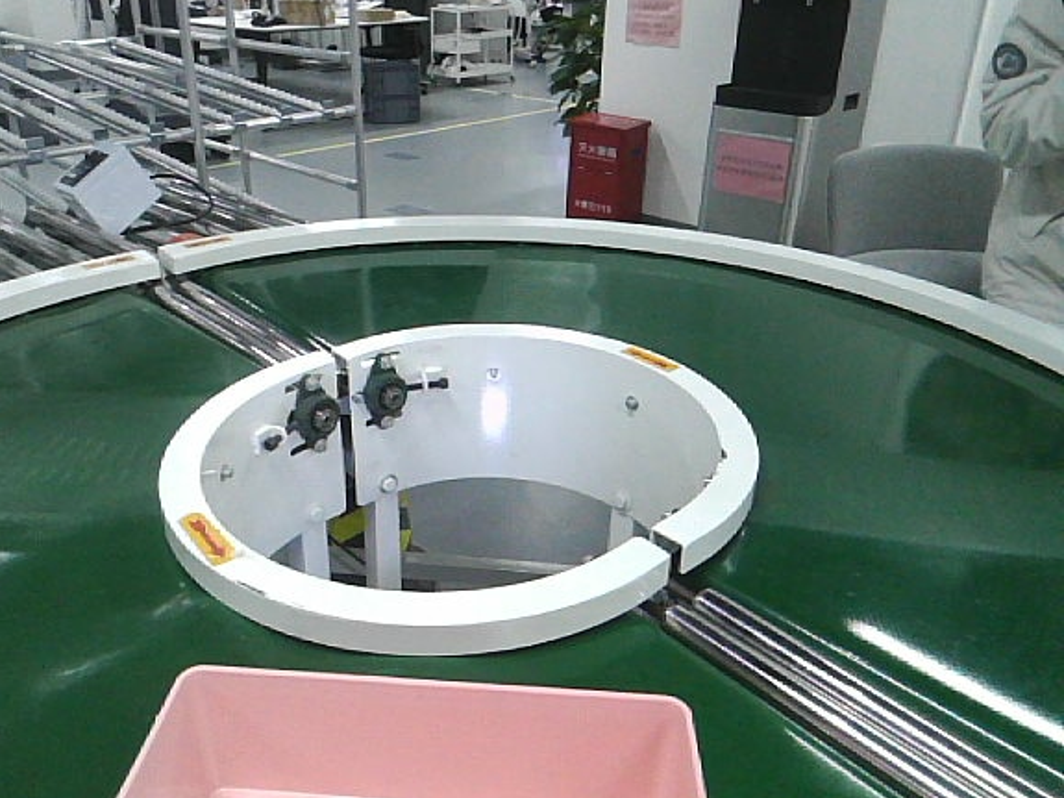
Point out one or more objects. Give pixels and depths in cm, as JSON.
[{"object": "white control box", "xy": [110, 184], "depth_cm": 190.2}, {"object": "black and steel waste bin", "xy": [772, 137], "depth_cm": 325.6}, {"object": "steel pipe roller rack", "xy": [197, 80], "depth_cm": 234.0}]
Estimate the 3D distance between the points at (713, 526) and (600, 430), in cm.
40.7
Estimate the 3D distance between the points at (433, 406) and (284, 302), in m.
0.345
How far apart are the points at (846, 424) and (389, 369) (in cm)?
58.1
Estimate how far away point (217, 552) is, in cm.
80.3
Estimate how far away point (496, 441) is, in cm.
131.1
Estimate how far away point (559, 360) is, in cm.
122.8
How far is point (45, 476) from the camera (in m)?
0.989
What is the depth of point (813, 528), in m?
0.911
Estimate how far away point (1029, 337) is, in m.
1.239
